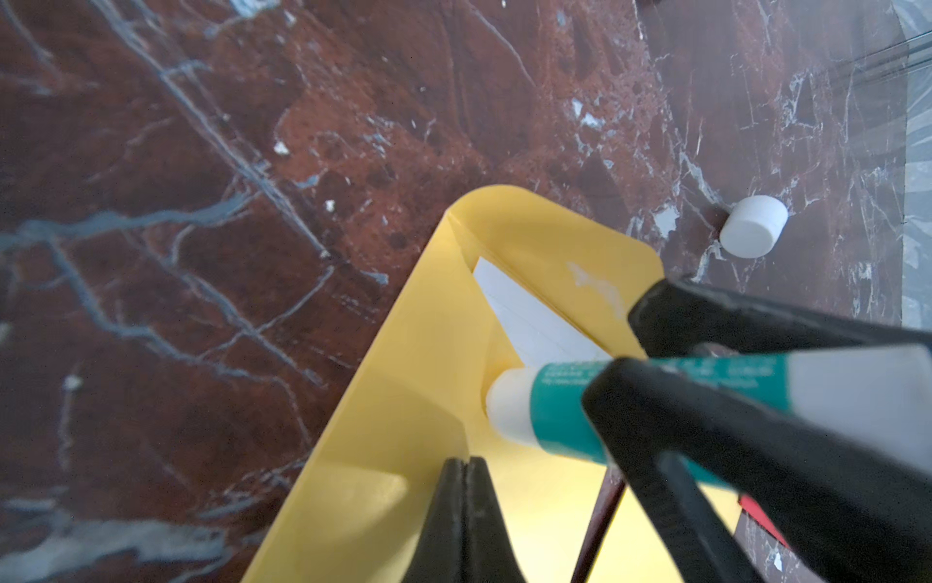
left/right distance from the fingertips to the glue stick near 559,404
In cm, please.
2 centimetres right

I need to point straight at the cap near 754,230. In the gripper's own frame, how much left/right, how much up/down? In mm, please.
150 millimetres right / 38 millimetres up

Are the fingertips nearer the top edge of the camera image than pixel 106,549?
Yes

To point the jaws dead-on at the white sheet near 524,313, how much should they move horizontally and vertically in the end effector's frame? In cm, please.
2 centimetres right / 3 centimetres up

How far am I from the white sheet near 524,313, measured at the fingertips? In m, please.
0.05 metres

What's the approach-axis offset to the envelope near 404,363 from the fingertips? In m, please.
0.01 metres

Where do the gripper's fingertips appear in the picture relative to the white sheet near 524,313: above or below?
Below

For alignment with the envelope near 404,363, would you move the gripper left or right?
Left

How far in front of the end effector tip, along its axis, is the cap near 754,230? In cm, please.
10 centimetres

